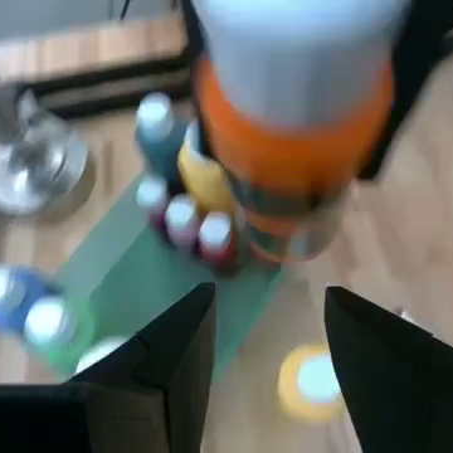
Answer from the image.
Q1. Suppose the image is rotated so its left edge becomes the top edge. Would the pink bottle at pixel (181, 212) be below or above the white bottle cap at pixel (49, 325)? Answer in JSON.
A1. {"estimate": "below"}

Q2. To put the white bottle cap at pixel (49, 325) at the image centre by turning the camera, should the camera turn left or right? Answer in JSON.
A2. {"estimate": "left"}

